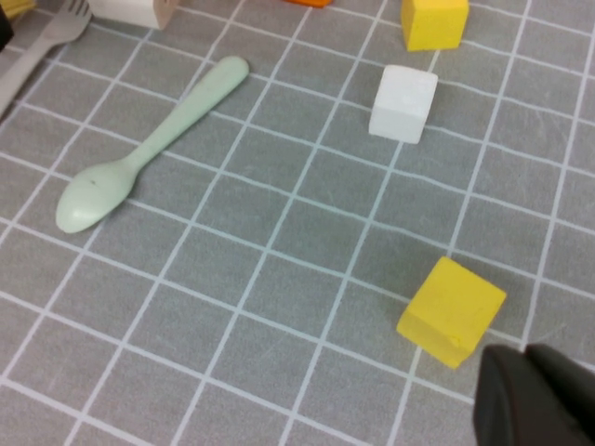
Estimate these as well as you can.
Looking at the picture, what's the actual width of the yellow cube seen at (453,311)? Roughly is fine. Spell it out.
Answer:
three centimetres
